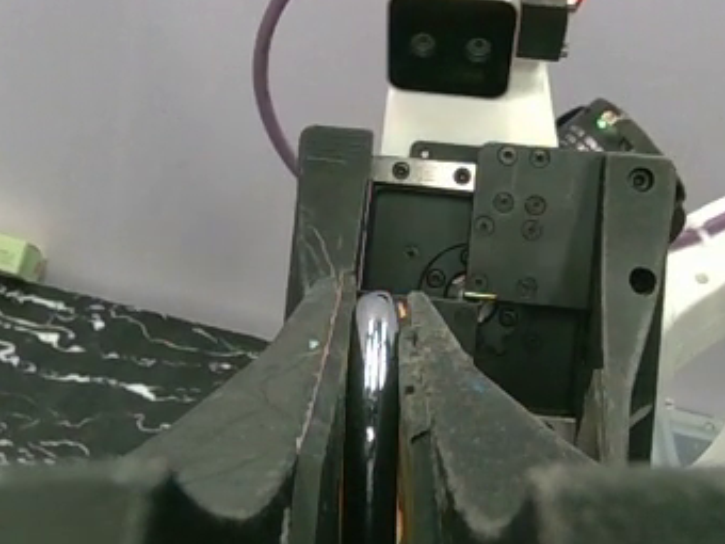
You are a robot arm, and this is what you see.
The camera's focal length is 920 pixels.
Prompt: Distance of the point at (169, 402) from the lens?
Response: The point at (169, 402) sits about 84 cm away.

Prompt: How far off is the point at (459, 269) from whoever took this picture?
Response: Its depth is about 30 cm.

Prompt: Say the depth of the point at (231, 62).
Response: Depth: 82 cm.

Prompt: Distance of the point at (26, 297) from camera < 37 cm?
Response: No.

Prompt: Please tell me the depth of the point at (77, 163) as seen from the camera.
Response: It's 90 cm away.

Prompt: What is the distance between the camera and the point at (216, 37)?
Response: Roughly 81 cm from the viewpoint.

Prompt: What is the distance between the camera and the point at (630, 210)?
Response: 27 cm from the camera.

